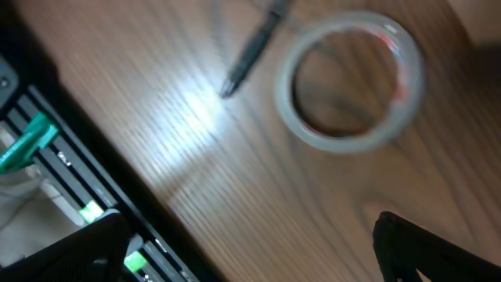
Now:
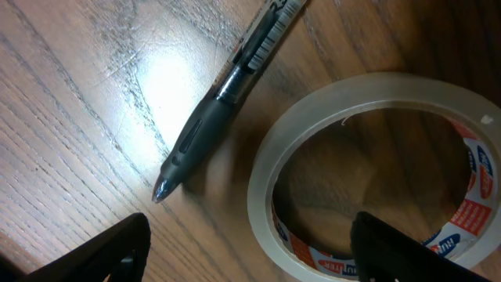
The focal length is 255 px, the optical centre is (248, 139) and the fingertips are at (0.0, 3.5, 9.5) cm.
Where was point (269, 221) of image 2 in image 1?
[287, 96]
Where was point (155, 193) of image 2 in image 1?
[221, 91]
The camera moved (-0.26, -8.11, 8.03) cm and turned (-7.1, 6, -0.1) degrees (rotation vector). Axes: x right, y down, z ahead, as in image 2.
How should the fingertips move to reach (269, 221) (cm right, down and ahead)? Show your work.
Same point in image 1: (287, 96)
Lens distortion: small
Corrected for the turn = (287, 96) rotated by (7.1, -6, 0.1) degrees = (261, 63)
Shift in y = 63 - 221 = -158 px
Pixels from centre = 63 - 139 = -76 px
Depth = (focal length * move down - pixels from centre * move ahead) / shift = (255 * (-8.11) - (-76) * 8.03) / (-158) = (-2068.05 - (-610.28)) / (-158) = -1457.77 / (-158) = 9.2 cm
Right of the camera = (x - centre x) * depth / focal length = (269 - 248) * 9.2 / 255 = 0.8 cm
Down from the camera = (y - centre y) * depth / focal length = (221 - 139) * 9.2 / 255 = 3.0 cm
Offset = (right, down, depth) - fingertips = (0.8, 3.0, 9.2) - (0.0, 3.5, 9.5) = (0.8, -0.5, -0.3) cm
Between the fingers? yes
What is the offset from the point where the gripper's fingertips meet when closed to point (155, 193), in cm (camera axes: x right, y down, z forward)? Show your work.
Same point in image 1: (221, 91)
Lens distortion: small
Corrected for the turn = (221, 91) rotated by (7.1, -6, 0.1) degrees = (192, 56)
Shift in y = 56 - 193 = -137 px
Pixels from centre = 56 - 139 = -83 px
Depth = (focal length * move down - pixels from centre * move ahead) / shift = (255 * (-8.11) - (-83) * 8.03) / (-137) = (-2068.05 - (-666.49)) / (-137) = -1401.56 / (-137) = 10.2 cm
Right of the camera = (x - centre x) * depth / focal length = (155 - 248) * 10.2 / 255 = -3.7 cm
Down from the camera = (y - centre y) * depth / focal length = (193 - 139) * 10.2 / 255 = 2.2 cm
Offset = (right, down, depth) - fingertips = (-3.7, 2.2, 10.2) - (0.0, 3.5, 9.5) = (-3.7, -1.3, 0.7) cm
Between the fingers? maybe
